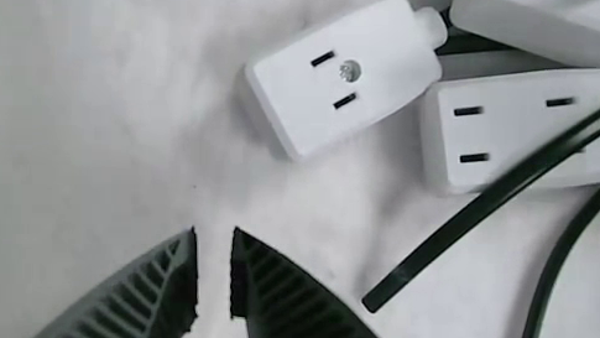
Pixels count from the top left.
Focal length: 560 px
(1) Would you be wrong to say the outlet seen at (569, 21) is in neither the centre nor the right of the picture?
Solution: yes
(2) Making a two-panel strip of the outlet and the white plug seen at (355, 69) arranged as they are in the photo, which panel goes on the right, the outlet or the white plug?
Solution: the outlet
